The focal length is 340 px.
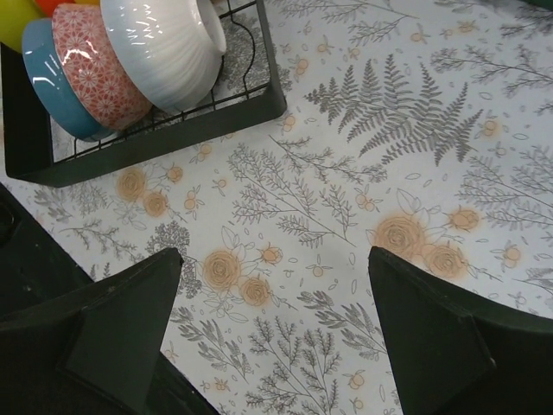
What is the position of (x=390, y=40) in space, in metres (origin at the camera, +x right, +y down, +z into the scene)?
(0.107, -0.162, 0.319)

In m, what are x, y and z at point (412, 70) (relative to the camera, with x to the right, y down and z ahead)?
(0.125, -0.130, 0.311)

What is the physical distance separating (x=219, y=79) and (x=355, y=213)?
0.20 m

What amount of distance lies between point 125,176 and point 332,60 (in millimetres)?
257

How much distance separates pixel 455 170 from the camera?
0.29m

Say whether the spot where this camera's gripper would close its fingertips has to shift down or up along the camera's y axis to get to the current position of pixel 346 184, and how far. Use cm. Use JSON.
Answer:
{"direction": "up", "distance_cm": 4.4}

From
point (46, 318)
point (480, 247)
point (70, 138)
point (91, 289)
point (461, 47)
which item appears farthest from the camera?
point (70, 138)

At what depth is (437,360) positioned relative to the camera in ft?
0.28

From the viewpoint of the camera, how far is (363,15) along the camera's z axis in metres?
0.33

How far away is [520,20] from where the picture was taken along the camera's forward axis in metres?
0.29

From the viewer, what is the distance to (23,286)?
0.41 m

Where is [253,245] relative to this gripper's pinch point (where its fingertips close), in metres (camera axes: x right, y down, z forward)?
(-0.021, 0.014, 0.185)

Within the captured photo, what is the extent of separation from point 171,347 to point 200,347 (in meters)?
0.03

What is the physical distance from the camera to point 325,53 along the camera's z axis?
1.102 feet

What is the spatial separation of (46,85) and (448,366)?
0.34 m

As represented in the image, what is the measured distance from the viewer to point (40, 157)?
368mm

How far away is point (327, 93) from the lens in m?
0.33

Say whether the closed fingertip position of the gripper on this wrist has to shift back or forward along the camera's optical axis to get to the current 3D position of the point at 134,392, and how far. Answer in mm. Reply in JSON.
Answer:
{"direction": "back", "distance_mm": 47}

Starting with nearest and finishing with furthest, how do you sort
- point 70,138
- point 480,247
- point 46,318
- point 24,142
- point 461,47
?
point 46,318
point 480,247
point 461,47
point 24,142
point 70,138

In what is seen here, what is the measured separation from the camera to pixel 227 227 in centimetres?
34.4

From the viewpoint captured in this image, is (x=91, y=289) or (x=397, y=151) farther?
(x=397, y=151)

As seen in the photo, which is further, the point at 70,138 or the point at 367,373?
the point at 70,138

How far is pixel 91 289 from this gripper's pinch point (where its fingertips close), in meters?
0.07

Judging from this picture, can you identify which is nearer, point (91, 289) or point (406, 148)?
point (91, 289)

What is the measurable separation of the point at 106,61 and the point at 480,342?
0.32 metres

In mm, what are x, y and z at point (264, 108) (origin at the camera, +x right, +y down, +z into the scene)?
(-11, -90, 299)

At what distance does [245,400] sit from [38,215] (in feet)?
1.09
